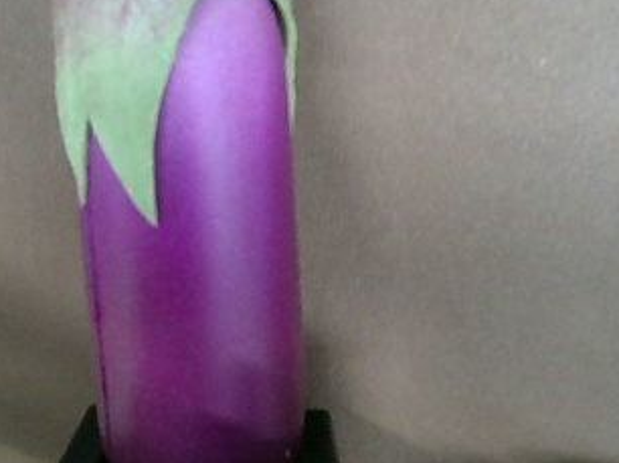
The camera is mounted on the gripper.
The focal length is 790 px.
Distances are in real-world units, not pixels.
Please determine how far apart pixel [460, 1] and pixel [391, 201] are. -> 1.5 inches
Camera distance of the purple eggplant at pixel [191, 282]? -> 4.3 inches
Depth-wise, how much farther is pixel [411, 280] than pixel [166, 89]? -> 2.2 inches
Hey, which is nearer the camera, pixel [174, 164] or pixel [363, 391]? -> pixel [174, 164]
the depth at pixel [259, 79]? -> 4.1 inches
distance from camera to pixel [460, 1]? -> 5.5 inches
